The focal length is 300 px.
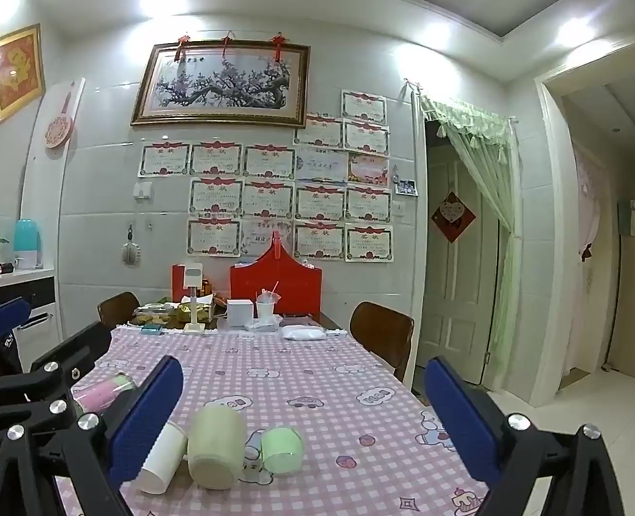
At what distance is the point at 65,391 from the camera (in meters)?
0.075

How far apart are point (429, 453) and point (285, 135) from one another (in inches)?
60.64

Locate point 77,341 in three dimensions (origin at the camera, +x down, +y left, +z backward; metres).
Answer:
(0.037, 0.110, -0.103)

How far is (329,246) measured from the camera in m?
1.592

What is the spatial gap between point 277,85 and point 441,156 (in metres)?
1.588

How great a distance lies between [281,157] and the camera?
152.6 cm

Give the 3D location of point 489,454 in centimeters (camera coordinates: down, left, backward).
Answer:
(5.6, -5.2, -6.4)

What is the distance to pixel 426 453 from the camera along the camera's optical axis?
36.7 centimetres

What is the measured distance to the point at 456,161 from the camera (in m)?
2.290

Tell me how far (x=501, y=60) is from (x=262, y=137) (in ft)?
6.257

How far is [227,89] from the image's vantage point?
1435mm

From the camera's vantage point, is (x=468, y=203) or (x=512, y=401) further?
(x=468, y=203)

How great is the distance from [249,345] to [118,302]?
0.661m

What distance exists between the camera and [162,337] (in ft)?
2.795

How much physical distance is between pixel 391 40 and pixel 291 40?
0.702 metres

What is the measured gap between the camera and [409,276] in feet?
5.574

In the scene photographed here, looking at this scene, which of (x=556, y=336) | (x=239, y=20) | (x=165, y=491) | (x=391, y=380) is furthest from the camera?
(x=556, y=336)

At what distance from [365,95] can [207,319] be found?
4.923 feet

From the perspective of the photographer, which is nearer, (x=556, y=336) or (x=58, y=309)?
(x=58, y=309)

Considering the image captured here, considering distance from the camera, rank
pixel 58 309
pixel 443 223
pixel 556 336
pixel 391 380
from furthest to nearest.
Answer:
pixel 443 223 → pixel 556 336 → pixel 58 309 → pixel 391 380

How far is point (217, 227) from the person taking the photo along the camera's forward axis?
57.77 inches

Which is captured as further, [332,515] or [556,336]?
[556,336]

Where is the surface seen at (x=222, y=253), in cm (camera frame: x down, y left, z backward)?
(-2.7, 47.6, -147.7)
